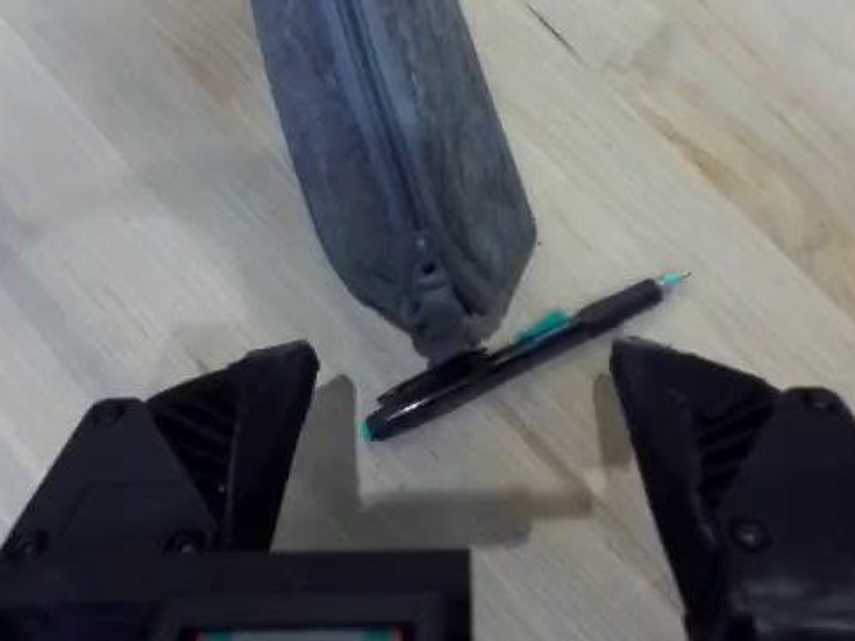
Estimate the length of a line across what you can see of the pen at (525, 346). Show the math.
Physical span ≈ 13.8 cm
Endpoints: (366, 427), (671, 272)
Apparent span = √((671 − 366)² + (427 − 272)²) = 342 px
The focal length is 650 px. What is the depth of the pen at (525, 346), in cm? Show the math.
Depth = focal length × physical span ÷ apparent span = 650 × 13.8 ÷ 342 = 26.2 cm
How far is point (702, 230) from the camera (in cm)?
27.7
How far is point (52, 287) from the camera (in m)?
0.262
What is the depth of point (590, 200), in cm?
27.9
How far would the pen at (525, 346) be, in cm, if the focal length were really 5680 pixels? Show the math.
Depth = focal length × physical span ÷ apparent span = 5680 × 13.8 ÷ 342 = 229.2 cm
